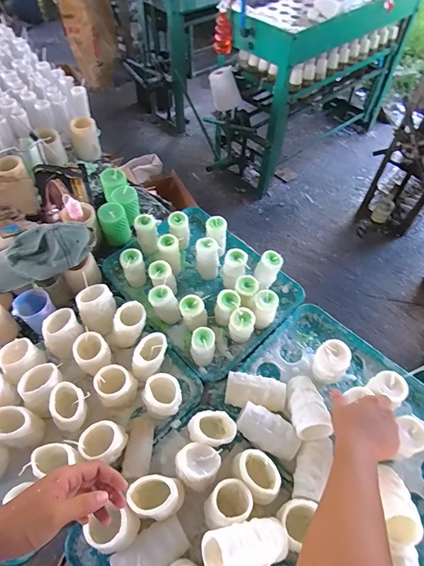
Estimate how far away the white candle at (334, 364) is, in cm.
71.6
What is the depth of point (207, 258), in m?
0.837
